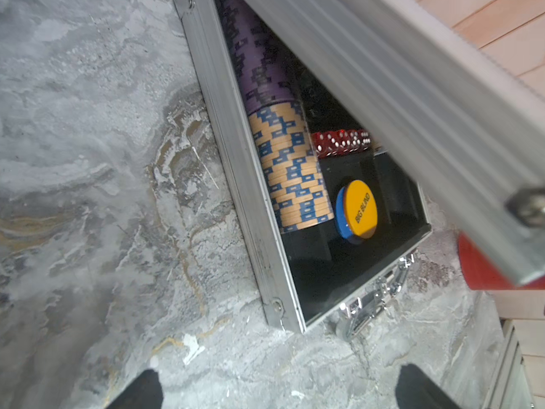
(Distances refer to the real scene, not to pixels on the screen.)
distance from the spot at pixel (51, 237) to the spot at pixel (283, 376) = 5.7 in
d(the spot at pixel (243, 262), the spot at pixel (174, 297)) = 1.8 in
depth at the spot at pixel (51, 237) = 4.7 in
